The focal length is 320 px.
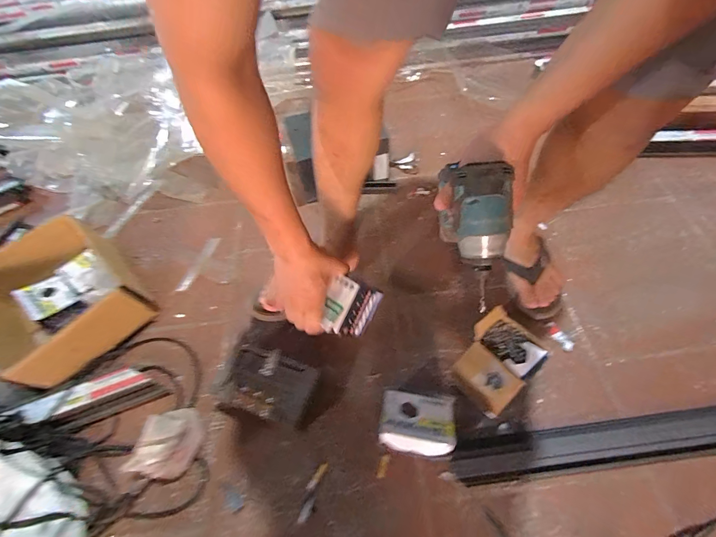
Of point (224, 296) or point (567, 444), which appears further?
point (224, 296)

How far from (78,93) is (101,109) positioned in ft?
0.424

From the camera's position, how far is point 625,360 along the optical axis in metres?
0.683

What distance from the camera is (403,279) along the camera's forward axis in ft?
2.742

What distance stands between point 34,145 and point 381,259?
54.19 inches

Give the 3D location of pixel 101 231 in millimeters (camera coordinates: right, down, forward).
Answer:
(-820, -119, 1029)

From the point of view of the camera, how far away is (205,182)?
104.5 centimetres

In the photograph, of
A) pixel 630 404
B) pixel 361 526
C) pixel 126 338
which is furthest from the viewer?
pixel 126 338

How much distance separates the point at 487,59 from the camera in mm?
1276

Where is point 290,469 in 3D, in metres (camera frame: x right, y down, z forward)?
(-0.132, 0.391, 0.626)

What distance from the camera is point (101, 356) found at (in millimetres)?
748

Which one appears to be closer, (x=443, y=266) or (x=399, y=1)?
(x=399, y=1)

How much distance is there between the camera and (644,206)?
0.905m

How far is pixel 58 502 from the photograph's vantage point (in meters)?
0.596

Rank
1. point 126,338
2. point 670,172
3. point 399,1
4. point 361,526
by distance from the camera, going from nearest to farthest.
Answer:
point 399,1, point 361,526, point 126,338, point 670,172

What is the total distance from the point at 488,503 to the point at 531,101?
2.117 ft

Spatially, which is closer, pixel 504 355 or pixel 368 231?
pixel 504 355

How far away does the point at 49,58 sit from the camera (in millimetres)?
1461

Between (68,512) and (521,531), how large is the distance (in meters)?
0.820

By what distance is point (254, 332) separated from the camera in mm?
764

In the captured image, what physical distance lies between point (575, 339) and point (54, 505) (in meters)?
1.084

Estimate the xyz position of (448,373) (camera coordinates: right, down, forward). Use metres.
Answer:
(0.185, 0.215, 0.661)

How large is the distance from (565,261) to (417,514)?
25.87 inches
